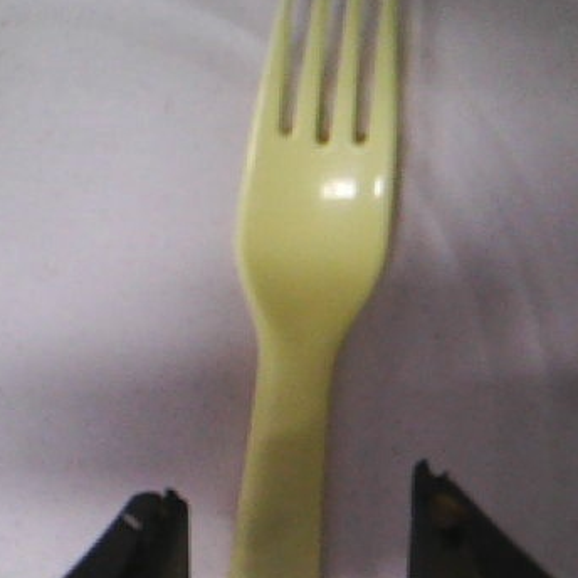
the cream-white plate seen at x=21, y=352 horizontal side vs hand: left
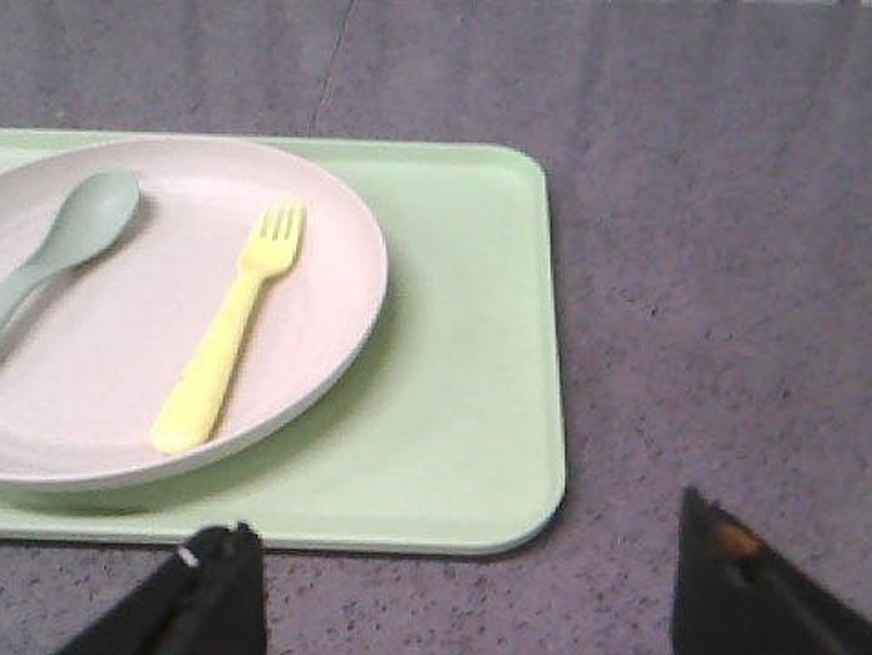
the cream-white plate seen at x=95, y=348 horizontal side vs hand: left
